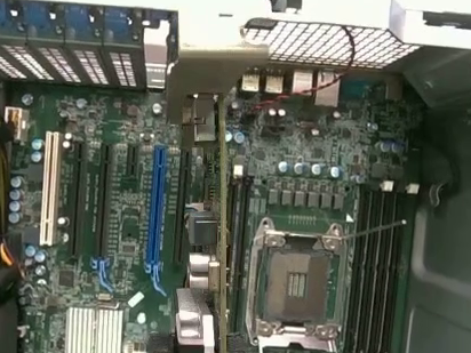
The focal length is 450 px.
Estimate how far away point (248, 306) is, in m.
0.357
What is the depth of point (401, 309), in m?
0.361
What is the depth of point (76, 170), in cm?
34.4
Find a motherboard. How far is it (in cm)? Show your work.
Pixel: (111, 190)
Edge pixels: (14, 235), (408, 235)
Span in pixels = 408 − 14 = 394 px
Physical span ≈ 31.0 cm
Distance from the camera = focal length × physical span / span in pixels = 450 × 31.0 / 394 = 35.4 cm
